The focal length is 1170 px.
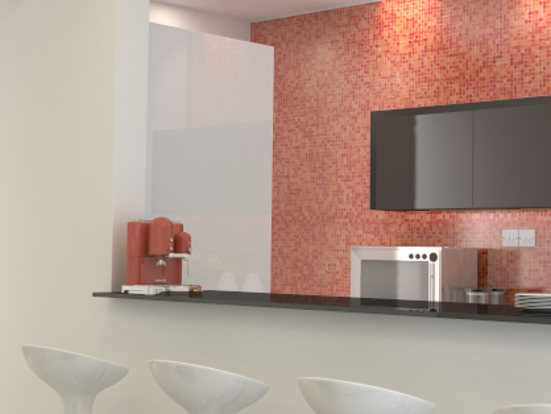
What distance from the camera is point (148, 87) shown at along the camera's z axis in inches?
223

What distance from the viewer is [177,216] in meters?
5.80

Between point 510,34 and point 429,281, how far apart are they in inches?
66.0

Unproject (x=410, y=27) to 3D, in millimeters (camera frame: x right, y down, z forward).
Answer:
(932, -1243, 8039)

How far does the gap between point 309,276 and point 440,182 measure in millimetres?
1570

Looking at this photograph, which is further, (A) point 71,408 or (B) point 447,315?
(A) point 71,408

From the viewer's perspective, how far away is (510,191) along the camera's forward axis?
705cm

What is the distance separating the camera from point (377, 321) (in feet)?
13.9

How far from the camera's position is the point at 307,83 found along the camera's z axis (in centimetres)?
866

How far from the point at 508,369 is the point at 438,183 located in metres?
3.62

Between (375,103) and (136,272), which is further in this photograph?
(375,103)

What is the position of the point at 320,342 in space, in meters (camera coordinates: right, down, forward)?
(0.17, 0.51, 4.42)

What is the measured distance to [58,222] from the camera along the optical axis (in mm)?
5545

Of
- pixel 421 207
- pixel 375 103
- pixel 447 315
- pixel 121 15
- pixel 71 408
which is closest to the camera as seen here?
pixel 447 315

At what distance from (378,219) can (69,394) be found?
3.80 meters

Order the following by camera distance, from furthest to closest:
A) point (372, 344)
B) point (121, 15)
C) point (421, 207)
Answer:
1. point (421, 207)
2. point (121, 15)
3. point (372, 344)

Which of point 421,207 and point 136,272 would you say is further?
point 421,207

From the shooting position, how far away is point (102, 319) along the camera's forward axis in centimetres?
530

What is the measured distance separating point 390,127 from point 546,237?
1.24 metres

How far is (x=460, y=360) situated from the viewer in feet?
13.1

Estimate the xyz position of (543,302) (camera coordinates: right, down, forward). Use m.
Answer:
(0.94, 0.33, 4.13)

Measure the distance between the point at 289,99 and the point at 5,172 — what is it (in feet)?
10.9

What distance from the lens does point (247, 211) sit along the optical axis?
6166 millimetres
